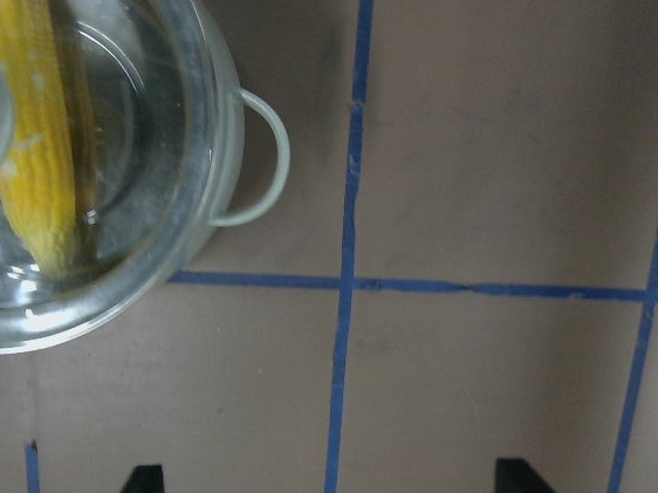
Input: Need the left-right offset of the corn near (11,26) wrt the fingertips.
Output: left 16.1 centimetres
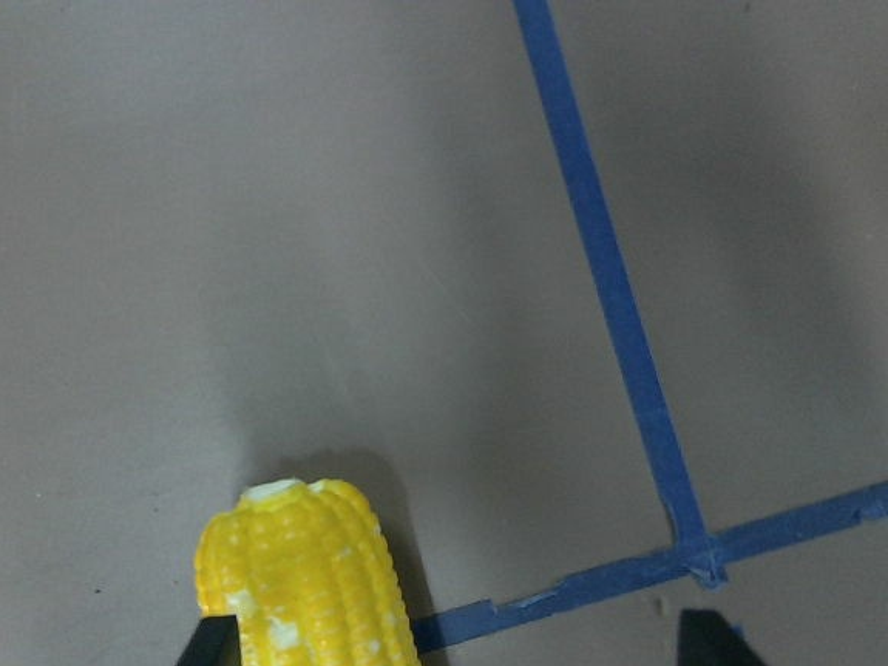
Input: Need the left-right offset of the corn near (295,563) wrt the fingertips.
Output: left 3.7 centimetres
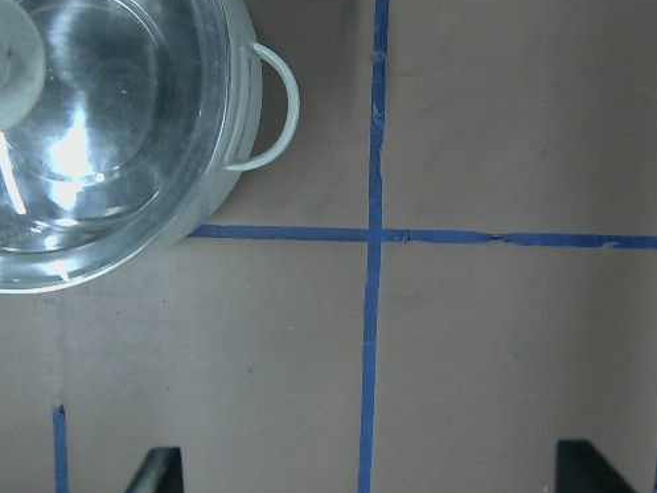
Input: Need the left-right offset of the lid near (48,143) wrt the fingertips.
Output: left 17.8 centimetres
